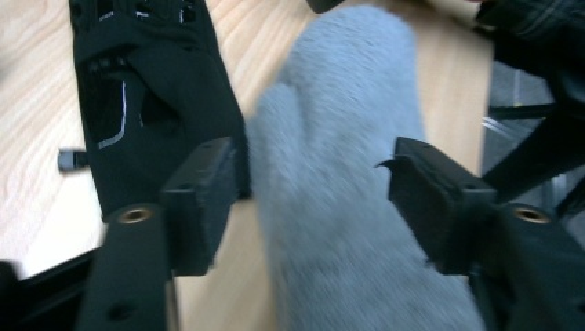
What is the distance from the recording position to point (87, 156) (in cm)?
17.6

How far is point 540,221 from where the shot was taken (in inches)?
2.63

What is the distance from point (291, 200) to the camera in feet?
0.571

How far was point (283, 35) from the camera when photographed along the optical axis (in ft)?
0.852

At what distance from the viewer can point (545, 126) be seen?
376 millimetres

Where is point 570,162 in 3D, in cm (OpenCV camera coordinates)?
(35.7, -0.5, 38.2)

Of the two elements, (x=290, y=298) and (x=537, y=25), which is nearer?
(x=290, y=298)

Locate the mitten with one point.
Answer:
(345, 173)

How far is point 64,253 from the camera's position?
156 mm

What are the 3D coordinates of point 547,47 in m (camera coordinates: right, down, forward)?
(0.256, -0.119, 0.300)

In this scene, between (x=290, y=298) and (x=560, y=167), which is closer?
(x=290, y=298)

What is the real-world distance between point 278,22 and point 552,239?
25.6 centimetres

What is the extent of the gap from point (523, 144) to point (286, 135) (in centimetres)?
40.3

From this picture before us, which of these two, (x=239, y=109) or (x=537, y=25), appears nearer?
(x=239, y=109)

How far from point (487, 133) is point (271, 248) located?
1.397m

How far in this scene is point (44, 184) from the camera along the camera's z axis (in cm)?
16.7

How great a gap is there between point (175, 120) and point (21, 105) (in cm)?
9.4

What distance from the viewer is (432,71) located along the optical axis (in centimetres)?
28.3
